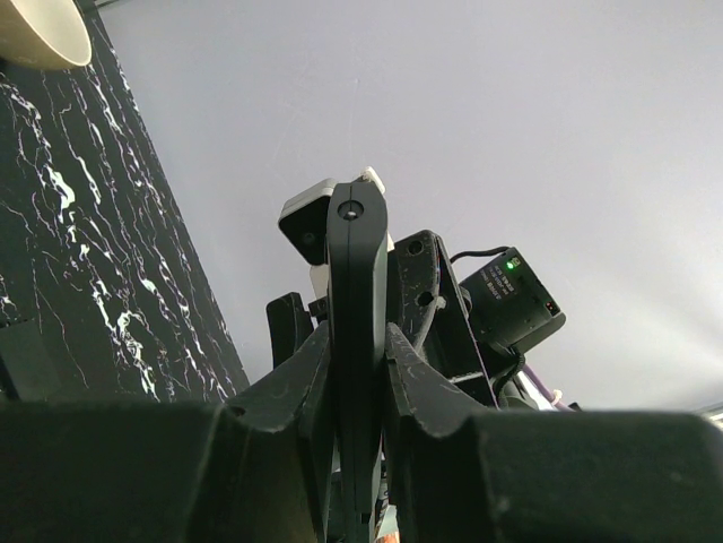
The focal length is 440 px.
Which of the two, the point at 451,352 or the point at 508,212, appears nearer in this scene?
the point at 451,352

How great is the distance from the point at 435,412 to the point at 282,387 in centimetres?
3.2

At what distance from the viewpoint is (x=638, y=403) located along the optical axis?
82.3 cm

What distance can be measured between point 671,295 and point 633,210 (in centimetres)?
17.4

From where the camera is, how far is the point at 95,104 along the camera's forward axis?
53.2cm

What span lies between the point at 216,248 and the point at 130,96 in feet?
0.851

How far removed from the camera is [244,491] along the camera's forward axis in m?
0.048

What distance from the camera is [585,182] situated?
74.7 cm

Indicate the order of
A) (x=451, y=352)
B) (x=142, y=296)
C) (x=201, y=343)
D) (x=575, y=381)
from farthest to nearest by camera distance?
(x=575, y=381), (x=201, y=343), (x=142, y=296), (x=451, y=352)

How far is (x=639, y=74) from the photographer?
28.19 inches

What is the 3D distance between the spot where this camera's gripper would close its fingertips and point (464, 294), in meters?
0.162

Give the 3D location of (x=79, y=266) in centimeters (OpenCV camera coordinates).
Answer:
(-26.2, -0.9, 40.4)

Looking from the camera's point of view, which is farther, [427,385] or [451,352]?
[451,352]

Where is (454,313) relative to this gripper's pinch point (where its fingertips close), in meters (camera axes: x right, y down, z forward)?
(0.048, 0.000, 0.074)

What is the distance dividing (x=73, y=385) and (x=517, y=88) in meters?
0.729

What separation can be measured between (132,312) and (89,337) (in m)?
0.080

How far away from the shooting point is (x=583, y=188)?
2.456 ft

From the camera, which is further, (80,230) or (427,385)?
(80,230)

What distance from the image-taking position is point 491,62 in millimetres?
714

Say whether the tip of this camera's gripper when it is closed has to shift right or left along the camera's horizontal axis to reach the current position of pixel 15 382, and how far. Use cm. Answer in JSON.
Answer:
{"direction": "left", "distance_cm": 23.3}

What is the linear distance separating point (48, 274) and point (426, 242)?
32.3 centimetres

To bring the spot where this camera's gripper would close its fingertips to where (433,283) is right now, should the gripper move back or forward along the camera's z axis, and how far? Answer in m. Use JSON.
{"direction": "forward", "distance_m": 0.064}

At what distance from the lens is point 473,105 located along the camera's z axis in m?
0.726

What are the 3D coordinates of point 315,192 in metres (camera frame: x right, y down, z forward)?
(-0.029, -0.051, 0.270)

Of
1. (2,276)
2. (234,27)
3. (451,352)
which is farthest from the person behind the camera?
(234,27)

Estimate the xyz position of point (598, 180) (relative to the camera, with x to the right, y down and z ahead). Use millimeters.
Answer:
(401, -162, 746)

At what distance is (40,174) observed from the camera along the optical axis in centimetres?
39.2
